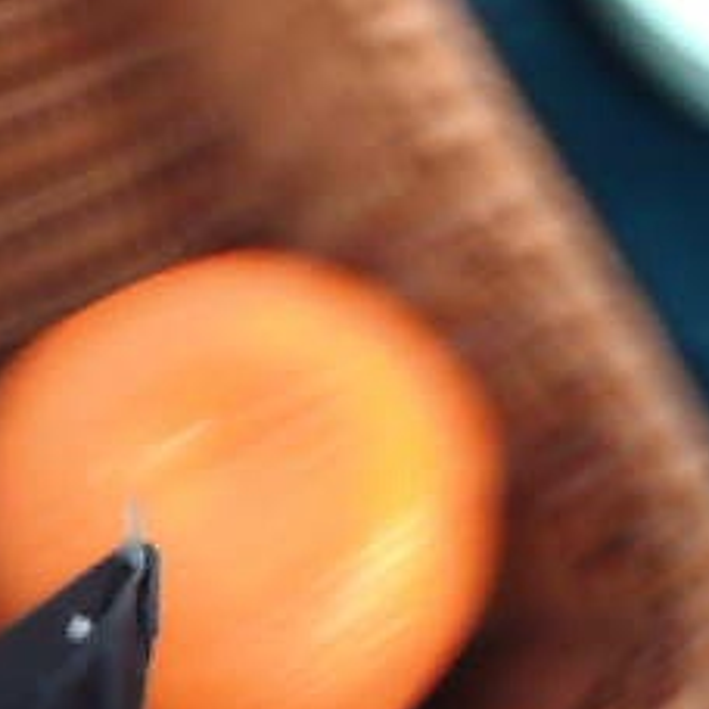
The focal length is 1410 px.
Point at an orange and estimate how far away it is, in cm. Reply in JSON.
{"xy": [253, 408], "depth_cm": 19.6}
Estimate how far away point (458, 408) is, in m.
0.212
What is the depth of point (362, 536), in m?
0.192
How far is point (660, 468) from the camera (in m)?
0.207
